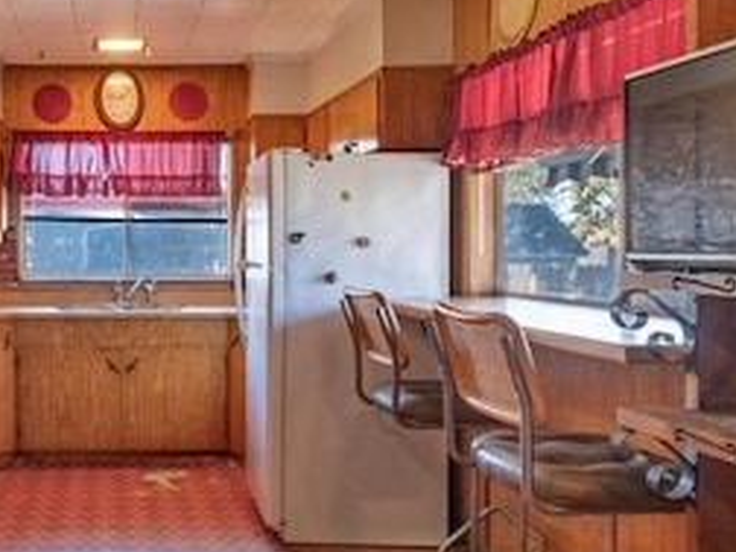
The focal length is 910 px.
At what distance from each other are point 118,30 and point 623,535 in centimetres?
355

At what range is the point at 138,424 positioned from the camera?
17.5ft

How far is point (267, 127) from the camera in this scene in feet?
18.7

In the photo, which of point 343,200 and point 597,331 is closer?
point 597,331

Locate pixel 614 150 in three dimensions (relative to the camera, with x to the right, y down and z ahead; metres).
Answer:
(0.79, -0.42, 3.12)

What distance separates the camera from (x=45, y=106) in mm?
5638

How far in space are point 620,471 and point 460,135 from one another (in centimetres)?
187

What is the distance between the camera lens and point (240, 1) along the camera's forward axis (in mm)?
4348

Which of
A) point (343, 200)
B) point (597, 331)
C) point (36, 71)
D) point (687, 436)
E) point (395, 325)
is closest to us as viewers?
point (687, 436)

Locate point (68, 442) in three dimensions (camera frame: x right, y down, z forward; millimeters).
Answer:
(-1773, 976, 5255)

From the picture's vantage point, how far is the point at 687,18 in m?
1.96

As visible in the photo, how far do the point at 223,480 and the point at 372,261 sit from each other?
5.60 feet

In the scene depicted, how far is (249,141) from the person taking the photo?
582 centimetres

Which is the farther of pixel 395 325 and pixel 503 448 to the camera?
pixel 395 325

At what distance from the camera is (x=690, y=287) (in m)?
1.79

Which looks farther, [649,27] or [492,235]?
[492,235]

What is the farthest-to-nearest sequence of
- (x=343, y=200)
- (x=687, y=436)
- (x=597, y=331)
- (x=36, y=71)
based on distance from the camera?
(x=36, y=71) → (x=343, y=200) → (x=597, y=331) → (x=687, y=436)

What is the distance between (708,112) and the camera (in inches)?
69.7

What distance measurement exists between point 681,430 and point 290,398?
237 centimetres

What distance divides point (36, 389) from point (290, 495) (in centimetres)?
203

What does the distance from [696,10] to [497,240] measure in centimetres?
225

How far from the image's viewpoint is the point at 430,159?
405 cm

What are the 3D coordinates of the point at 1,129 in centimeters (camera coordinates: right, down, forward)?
(-232, -92, 544)
